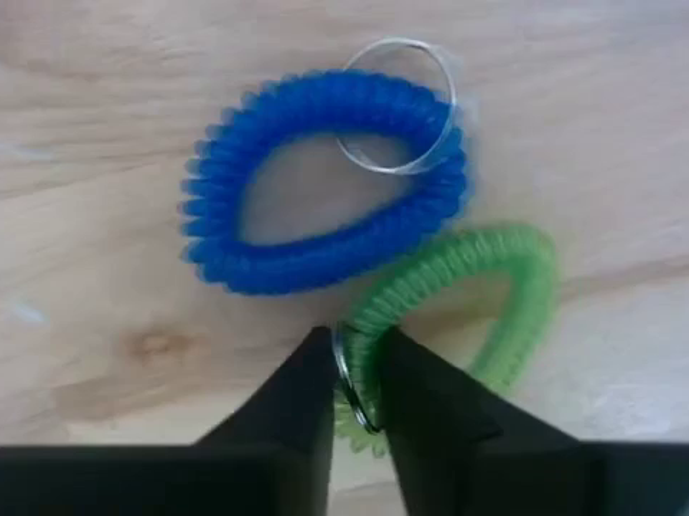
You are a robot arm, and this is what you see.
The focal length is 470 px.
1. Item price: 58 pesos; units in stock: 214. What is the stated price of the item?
58 pesos
2. what's the real distance the green spring keychain near column 475, row 294 to the spot at pixel column 668, row 175
Answer in centimetres.
4.3 cm
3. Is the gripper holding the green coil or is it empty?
Holding the green coil
4. Would you say the spot at pixel column 91, row 138 sits under 5 cm away from the camera? Yes or no?
no
5. How far into the scene is the green spring keychain near column 475, row 294, counting from the camera in centimetres?
10.1 cm
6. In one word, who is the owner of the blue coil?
Unknown
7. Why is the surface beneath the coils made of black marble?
The surface is not black marble; it appears to be light-coloured wood.
8. What's the depth of the spot at pixel column 128, row 437 in this frame in centimetres?
10.9 cm
